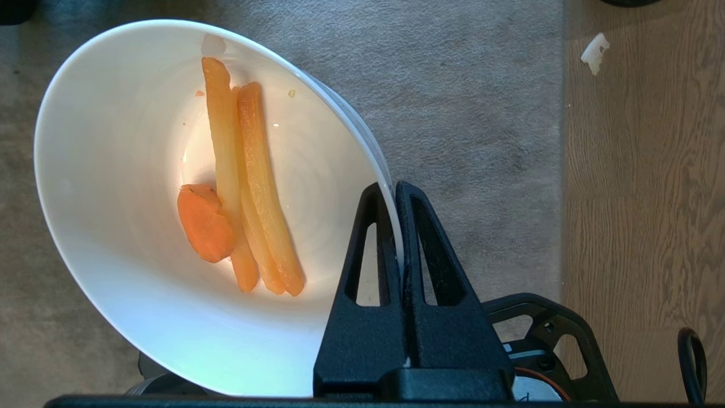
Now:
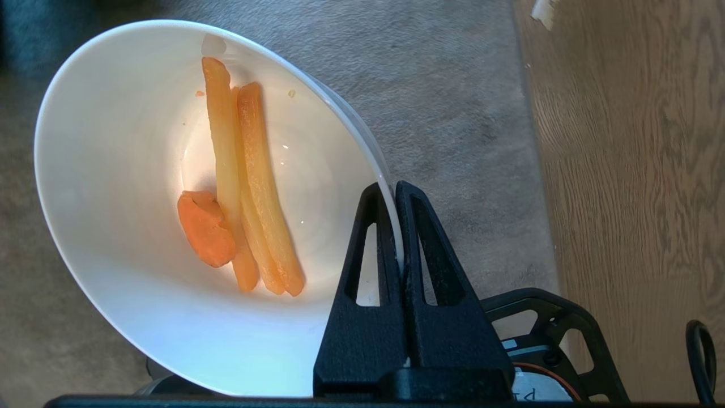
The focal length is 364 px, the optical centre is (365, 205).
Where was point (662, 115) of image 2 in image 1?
[685, 174]
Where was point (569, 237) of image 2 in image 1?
[577, 276]
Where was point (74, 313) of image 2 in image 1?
[67, 278]
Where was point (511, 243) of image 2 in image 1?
[521, 273]
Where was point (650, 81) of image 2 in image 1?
[680, 140]
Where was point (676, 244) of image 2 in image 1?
[676, 297]
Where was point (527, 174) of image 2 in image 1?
[549, 209]
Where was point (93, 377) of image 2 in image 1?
[75, 345]
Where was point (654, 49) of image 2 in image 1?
[689, 110]
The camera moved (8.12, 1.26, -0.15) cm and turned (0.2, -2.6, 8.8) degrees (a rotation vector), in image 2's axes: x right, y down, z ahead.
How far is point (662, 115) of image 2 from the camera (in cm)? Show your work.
Match in image 1: (685, 174)
Lens distortion: small
Corrected for the turn = (685, 174) rotated by (-0.2, 2.6, -8.8) degrees = (706, 122)
Shift in x = 706 - 662 = 44 px
Pixels from centre = 706 - 365 = 341 px
Depth = (focal length × move right - pixels from centre × move ahead) / shift = (364 × 8.12 - 341 × (-0.15)) / 44 = (2955.68 - (-51.15)) / 44 = 3006.83 / 44 = 68.3 cm
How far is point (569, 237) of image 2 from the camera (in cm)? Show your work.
Match in image 1: (577, 276)
Lens distortion: small
Corrected for the turn = (577, 276) rotated by (-0.2, 2.6, -8.8) degrees = (609, 244)
Shift in x = 609 - 569 = 40 px
Pixels from centre = 609 - 365 = 244 px
Depth = (focal length × move right - pixels from centre × move ahead) / shift = (364 × 8.12 - 244 × (-0.15)) / 40 = (2955.68 - (-36.6)) / 40 = 2992.28 / 40 = 74.8 cm
